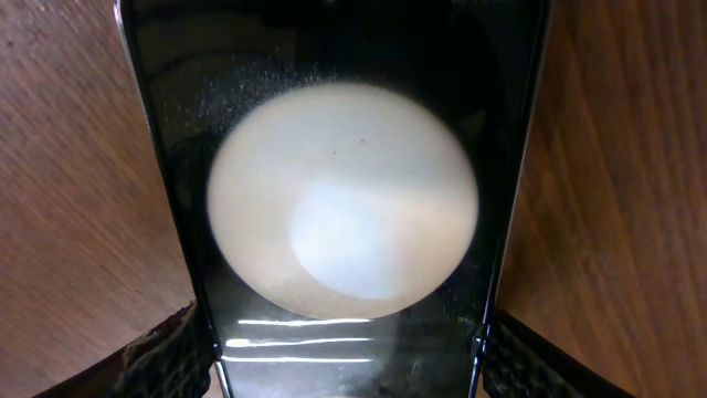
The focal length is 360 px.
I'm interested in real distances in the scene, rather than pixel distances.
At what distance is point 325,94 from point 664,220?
0.088 m

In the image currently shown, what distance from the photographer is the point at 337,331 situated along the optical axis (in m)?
0.090

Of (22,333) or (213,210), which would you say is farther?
(22,333)

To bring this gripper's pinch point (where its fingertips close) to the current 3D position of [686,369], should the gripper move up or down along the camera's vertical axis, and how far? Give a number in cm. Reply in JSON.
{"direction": "down", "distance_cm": 1.8}

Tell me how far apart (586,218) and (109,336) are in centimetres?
13.3

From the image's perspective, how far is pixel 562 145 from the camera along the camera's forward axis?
3.11 inches

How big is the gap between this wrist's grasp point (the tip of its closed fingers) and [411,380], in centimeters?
2.2

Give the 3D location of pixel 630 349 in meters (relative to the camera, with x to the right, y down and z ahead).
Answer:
(0.082, 0.045, 0.106)

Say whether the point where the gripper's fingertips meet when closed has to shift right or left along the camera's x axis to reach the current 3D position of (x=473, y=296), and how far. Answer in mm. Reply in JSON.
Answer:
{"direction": "right", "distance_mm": 30}

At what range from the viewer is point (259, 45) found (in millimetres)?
66

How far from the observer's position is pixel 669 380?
0.365ft

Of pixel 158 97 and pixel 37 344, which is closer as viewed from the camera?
pixel 158 97

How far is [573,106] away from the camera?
2.97 inches

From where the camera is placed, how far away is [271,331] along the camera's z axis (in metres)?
0.089

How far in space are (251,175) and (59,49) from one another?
46mm

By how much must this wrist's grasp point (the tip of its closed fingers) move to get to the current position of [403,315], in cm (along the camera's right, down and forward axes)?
(1.3, -0.5, -0.7)

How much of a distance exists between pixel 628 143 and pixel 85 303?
0.143 m

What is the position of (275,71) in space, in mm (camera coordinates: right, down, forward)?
(-15, -24, 68)

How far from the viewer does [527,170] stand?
8.1 cm

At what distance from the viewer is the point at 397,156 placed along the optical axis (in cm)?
7.1

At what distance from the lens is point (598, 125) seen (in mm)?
77

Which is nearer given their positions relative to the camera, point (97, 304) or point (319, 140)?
point (319, 140)

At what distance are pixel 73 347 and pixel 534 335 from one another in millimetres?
126

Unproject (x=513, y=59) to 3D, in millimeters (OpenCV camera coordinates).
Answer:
(30, -27, 68)

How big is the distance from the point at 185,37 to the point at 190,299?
6.7cm
